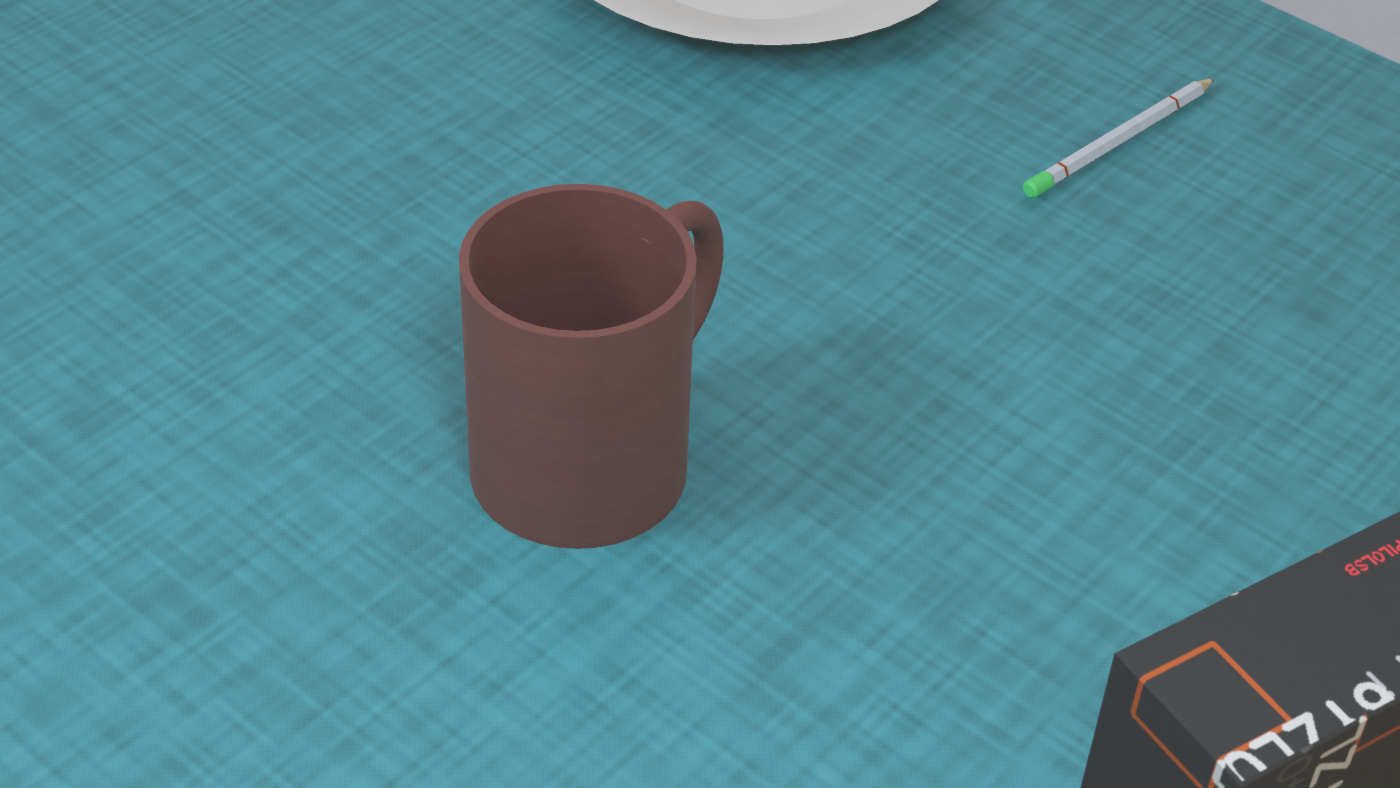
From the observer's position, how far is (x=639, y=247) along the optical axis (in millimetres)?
729

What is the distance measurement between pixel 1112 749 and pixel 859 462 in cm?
27.9

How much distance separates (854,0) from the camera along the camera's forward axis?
3.145ft

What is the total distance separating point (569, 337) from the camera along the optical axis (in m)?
0.67

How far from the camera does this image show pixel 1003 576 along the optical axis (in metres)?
0.73

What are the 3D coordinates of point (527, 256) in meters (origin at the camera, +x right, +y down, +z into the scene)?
(-0.056, -0.045, 0.733)

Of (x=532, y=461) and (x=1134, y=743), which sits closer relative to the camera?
(x=1134, y=743)

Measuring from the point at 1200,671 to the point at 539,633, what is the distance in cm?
27.9

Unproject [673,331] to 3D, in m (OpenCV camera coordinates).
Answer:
(-0.008, -0.019, 0.688)

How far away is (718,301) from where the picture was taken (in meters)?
0.82

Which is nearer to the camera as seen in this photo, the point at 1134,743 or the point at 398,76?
the point at 1134,743

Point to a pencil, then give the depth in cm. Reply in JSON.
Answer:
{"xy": [1114, 138], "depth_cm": 89.3}

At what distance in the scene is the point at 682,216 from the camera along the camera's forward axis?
731 millimetres

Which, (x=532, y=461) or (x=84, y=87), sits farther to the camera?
(x=84, y=87)

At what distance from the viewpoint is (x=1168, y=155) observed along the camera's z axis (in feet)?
2.94

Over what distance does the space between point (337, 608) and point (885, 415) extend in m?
0.20

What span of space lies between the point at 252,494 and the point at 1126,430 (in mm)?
299

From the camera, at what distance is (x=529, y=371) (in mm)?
682
